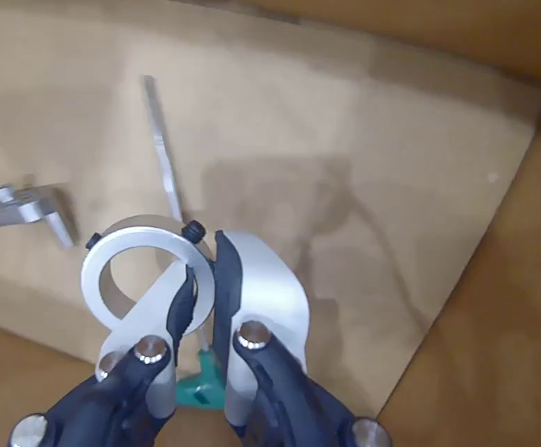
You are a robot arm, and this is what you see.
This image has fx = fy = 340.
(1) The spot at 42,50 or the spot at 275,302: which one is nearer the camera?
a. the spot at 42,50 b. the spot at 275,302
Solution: b
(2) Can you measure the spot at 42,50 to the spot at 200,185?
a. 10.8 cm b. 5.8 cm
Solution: a
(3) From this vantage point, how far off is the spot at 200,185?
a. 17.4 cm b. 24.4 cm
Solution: a
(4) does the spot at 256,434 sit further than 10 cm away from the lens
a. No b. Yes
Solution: a
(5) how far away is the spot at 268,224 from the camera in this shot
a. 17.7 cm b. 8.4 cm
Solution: a
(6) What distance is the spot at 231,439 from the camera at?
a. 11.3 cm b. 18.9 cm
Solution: b
